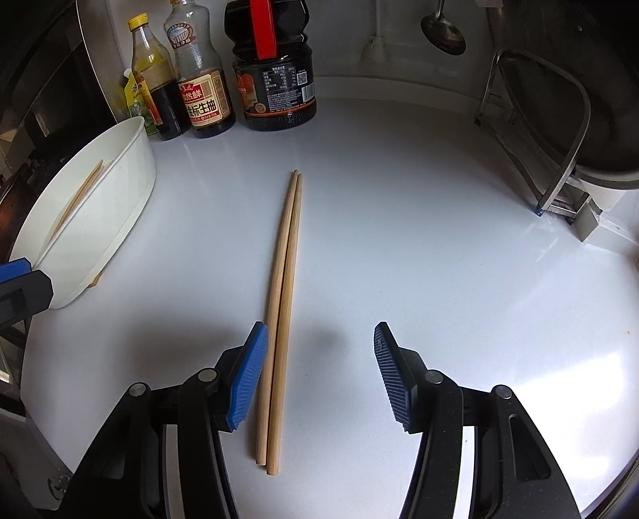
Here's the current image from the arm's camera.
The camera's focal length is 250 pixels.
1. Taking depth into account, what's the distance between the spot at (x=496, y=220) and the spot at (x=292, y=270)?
~194 mm
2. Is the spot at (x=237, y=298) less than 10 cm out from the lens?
no
